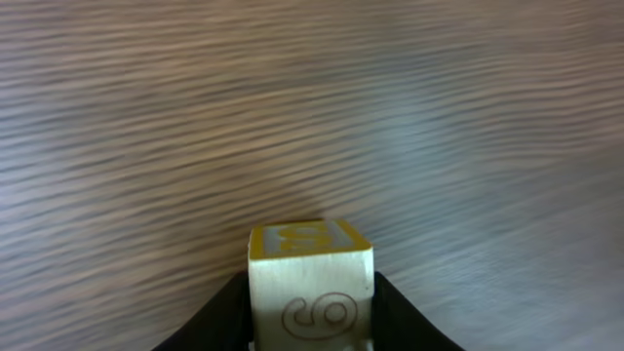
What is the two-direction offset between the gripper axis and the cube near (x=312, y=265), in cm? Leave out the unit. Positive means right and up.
0.1, 2.0
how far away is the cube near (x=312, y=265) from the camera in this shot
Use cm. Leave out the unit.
7.5
